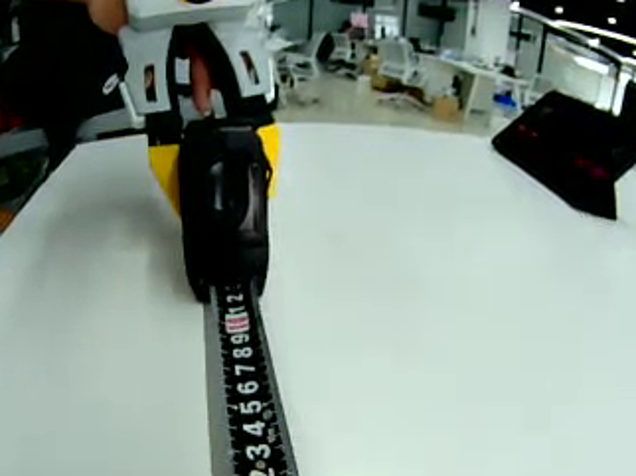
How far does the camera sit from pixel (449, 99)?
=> ~4132 mm
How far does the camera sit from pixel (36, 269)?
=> ~229 mm
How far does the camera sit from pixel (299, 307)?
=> ~213 mm
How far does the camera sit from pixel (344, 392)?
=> ~166 mm
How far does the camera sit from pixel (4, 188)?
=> ~1135 mm
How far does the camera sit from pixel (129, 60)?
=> ~236 mm
